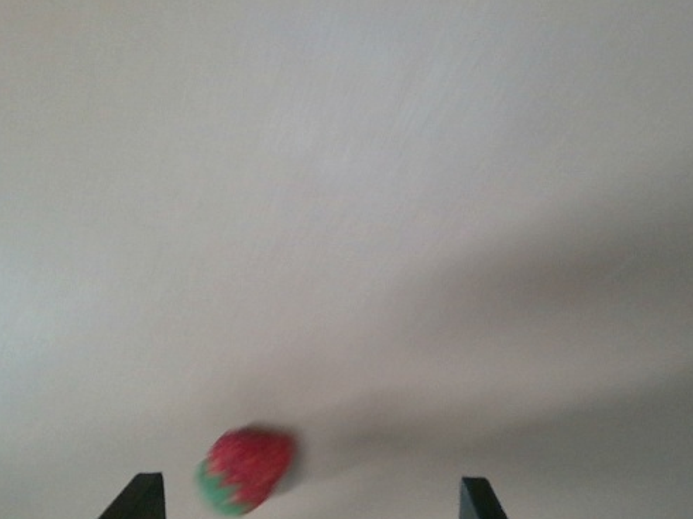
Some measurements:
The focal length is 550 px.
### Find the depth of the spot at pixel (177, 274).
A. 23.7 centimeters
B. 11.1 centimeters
A.

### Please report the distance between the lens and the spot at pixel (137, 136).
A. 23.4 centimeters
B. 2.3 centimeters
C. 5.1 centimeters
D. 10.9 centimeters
A.

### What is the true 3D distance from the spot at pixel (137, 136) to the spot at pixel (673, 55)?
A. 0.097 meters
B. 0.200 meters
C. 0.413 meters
B.

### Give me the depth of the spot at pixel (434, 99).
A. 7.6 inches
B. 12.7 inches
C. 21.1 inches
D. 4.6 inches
A.

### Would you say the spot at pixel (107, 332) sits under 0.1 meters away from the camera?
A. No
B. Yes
A.

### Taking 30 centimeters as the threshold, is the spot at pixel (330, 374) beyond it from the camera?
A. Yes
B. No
B.

